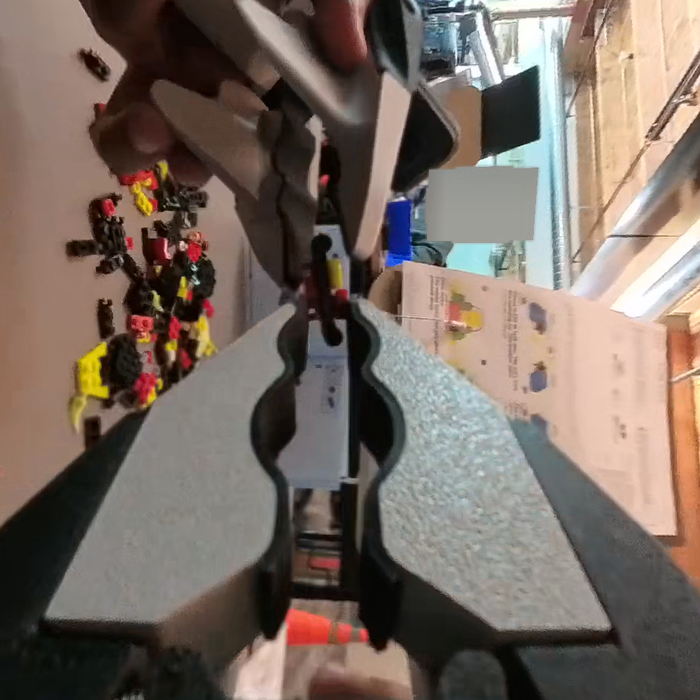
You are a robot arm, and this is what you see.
For the log: distance between the booklet seen at (320, 418) and the stand seen at (535, 359)?
=> My estimate is 279 millimetres.
Please compare the stand seen at (535, 359) and the booklet seen at (320, 418) and say which is nearer to the camera.
=> Should be the booklet.
What margin of depth does the spot at pixel (386, 224) have over the spot at pixel (162, 215)?
=> Around 1707 millimetres deeper.
